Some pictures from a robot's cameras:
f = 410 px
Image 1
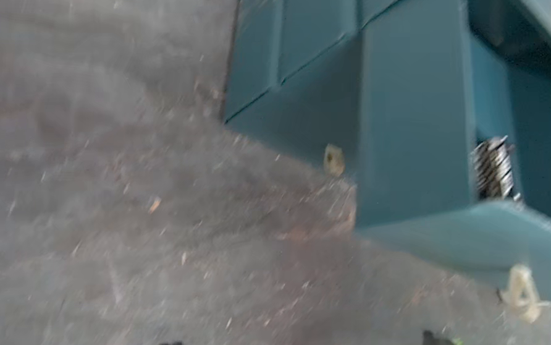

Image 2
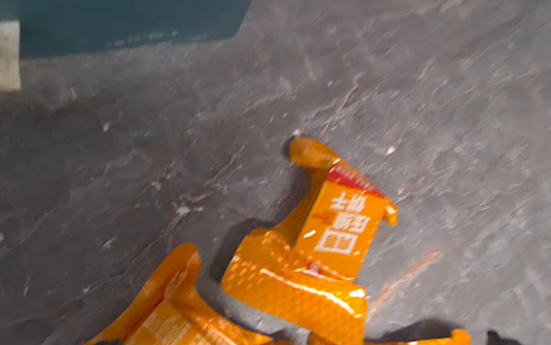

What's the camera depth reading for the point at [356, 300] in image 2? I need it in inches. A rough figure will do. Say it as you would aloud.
eight inches

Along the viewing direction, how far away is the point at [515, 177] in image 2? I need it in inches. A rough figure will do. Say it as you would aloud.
nine inches

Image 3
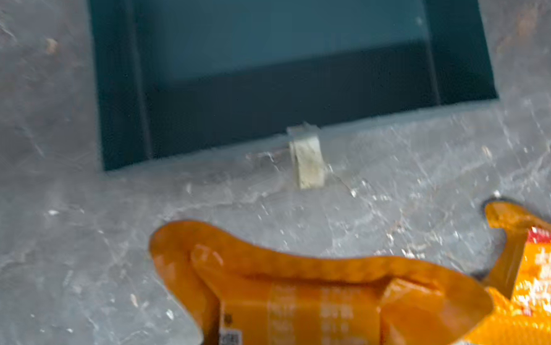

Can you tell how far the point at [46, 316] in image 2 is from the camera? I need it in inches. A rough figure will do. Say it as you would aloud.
seven inches

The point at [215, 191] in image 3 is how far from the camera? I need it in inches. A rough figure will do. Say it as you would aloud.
ten inches

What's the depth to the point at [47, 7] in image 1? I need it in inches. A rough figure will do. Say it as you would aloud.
eleven inches

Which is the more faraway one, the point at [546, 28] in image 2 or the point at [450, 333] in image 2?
the point at [546, 28] in image 2

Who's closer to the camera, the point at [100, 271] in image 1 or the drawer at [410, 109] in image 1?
the drawer at [410, 109] in image 1

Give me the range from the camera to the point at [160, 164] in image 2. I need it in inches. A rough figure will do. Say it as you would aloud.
eight inches

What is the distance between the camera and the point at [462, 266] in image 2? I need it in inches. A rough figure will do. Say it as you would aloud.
nine inches

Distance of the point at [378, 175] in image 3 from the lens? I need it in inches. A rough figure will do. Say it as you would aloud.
ten inches

